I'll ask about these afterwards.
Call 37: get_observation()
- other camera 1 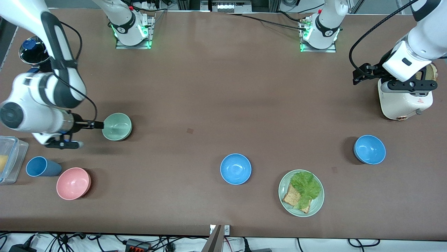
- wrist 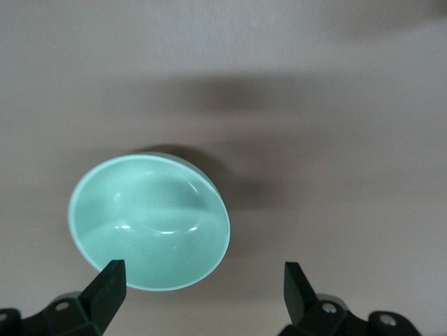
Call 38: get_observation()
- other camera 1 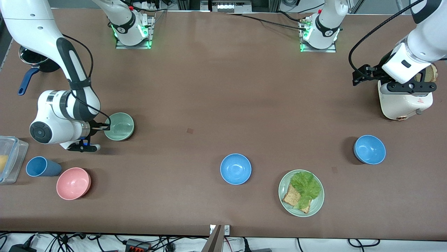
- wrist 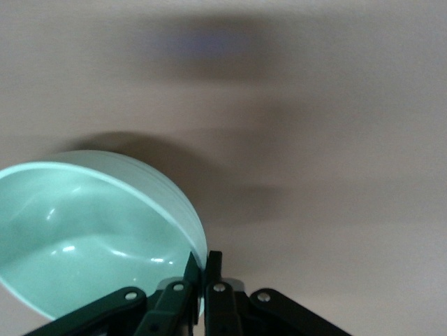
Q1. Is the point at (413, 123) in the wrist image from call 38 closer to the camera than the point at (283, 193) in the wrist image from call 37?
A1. yes

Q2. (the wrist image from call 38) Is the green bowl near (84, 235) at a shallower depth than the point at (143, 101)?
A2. no

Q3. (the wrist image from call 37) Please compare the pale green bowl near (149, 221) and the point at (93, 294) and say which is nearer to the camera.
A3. the point at (93, 294)

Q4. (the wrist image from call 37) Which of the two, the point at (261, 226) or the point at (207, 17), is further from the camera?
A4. the point at (261, 226)

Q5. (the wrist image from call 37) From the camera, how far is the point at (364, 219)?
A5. 28.8 cm

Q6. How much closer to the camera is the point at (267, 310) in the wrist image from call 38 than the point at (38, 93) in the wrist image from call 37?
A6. 13.9 cm

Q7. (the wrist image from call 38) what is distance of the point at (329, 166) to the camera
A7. 18.5 cm

